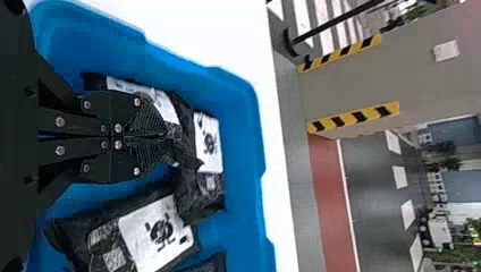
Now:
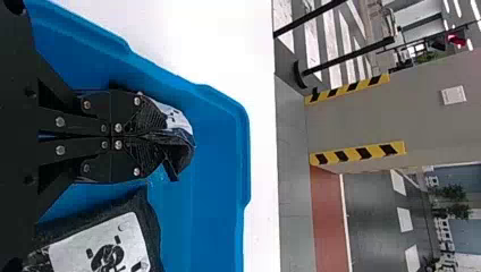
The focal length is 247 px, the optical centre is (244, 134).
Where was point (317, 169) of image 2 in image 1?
[314, 136]
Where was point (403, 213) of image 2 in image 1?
[398, 171]
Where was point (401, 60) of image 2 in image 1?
[391, 18]
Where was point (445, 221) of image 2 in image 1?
[437, 174]
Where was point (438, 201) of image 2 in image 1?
[430, 156]
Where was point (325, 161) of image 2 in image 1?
[321, 128]
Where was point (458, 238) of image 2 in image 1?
[450, 189]
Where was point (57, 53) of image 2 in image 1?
[77, 51]
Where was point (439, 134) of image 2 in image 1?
[432, 91]
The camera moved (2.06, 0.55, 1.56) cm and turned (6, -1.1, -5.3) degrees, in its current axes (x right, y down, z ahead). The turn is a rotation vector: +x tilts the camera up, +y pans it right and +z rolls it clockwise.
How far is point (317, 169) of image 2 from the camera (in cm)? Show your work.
In image 1: (314, 136)
Lens distortion: small
Corrected for the turn = (314, 136) rotated by (-6, 1.1, 5.3) degrees = (318, 169)
Disparity in x = 318 − 317 = 1 px, too small to triangulate
Estimated depth ≈ 254.8 cm
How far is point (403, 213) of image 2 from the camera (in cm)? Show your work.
In image 1: (398, 171)
Lens distortion: small
Corrected for the turn = (398, 171) rotated by (-6, 1.1, 5.3) degrees = (403, 214)
Disparity in y = 214 − 213 = 1 px, too small to triangulate
Estimated depth ≈ 614.2 cm
